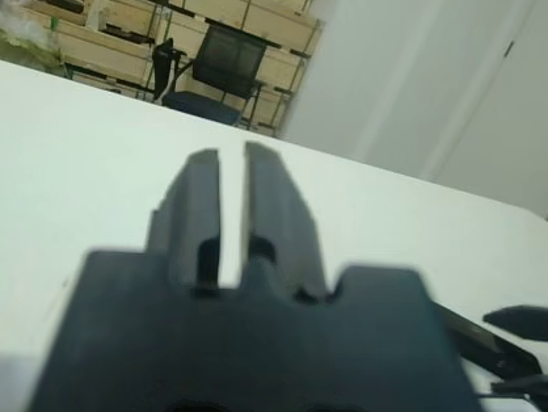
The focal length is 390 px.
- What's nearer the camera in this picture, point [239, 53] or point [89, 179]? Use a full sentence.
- For point [239, 53] versus point [89, 179], closer to the camera is point [89, 179].
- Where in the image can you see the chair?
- [223, 67]
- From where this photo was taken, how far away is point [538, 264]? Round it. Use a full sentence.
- In this image, the depth of point [538, 264] is roughly 2ft.
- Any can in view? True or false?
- false
